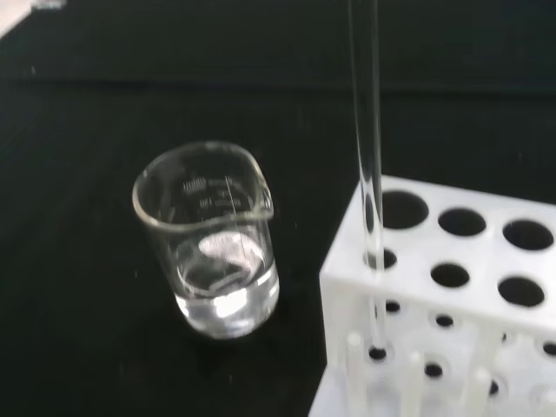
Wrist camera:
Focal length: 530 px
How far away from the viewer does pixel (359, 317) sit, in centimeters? 26.3 cm
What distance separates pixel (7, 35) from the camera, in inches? 26.0 in
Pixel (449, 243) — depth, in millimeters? 242 mm
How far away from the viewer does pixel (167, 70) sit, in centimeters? 55.3 cm
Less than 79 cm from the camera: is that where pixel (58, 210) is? Yes
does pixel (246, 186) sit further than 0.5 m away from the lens No
